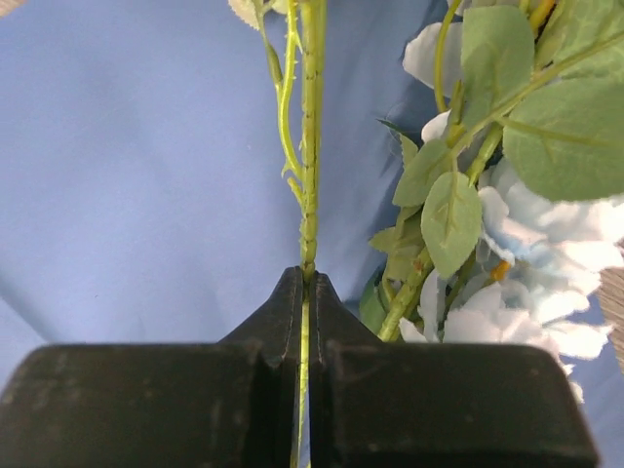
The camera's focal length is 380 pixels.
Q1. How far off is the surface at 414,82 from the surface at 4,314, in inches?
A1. I get 9.2in.

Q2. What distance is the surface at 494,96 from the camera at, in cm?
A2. Looks like 11.6cm.

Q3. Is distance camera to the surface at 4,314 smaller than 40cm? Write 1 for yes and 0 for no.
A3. 1

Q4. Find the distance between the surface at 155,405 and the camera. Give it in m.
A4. 0.031m.

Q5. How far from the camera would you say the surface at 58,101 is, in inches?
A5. About 6.2in from the camera.

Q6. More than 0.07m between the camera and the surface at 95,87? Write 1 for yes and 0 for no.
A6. 1

